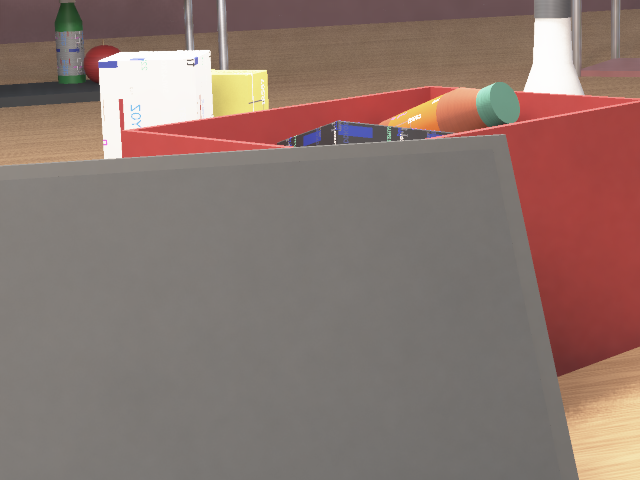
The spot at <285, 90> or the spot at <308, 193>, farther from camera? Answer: The spot at <285, 90>
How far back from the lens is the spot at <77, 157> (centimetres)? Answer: 212.4 centimetres
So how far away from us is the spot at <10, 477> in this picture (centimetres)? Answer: 72.9 centimetres
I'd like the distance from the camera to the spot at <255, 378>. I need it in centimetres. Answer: 76.7 centimetres
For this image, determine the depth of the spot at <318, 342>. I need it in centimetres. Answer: 78.0 centimetres
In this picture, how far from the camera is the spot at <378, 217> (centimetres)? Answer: 81.2 centimetres
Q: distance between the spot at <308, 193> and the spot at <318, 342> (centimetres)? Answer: 8.1 centimetres
